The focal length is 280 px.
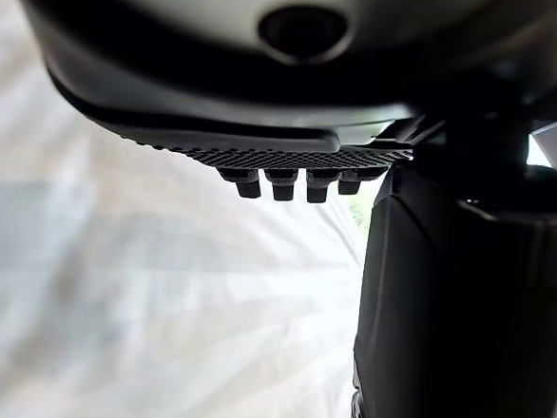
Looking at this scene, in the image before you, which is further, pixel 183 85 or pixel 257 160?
pixel 257 160

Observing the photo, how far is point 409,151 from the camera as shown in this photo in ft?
0.220

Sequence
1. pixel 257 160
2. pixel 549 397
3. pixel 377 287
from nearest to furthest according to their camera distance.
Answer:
1. pixel 549 397
2. pixel 377 287
3. pixel 257 160

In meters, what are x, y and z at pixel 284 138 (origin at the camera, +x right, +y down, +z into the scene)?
(0.001, -0.015, 0.062)

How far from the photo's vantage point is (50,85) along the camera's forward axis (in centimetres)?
15.1

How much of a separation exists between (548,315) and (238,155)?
0.072m

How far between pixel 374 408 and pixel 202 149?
0.075 meters

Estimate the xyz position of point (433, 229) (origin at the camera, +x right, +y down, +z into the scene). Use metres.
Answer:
(0.027, 0.004, 0.047)

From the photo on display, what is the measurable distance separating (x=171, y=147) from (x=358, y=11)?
0.058 m

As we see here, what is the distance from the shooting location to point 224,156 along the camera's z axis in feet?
0.271

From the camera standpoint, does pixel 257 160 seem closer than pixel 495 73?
No

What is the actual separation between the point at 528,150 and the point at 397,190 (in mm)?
23

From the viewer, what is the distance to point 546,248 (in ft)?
0.126

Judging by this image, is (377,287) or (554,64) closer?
(554,64)

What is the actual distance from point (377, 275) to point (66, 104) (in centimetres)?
17.8

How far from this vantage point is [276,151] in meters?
0.073

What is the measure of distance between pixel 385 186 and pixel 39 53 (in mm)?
181

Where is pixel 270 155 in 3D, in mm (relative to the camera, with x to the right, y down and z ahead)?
(-2, -14, 78)

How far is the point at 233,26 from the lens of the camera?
0.132 feet

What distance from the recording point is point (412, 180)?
5.5 cm

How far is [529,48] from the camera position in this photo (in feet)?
0.124

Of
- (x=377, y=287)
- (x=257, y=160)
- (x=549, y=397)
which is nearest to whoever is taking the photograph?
(x=549, y=397)

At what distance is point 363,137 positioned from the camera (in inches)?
2.40
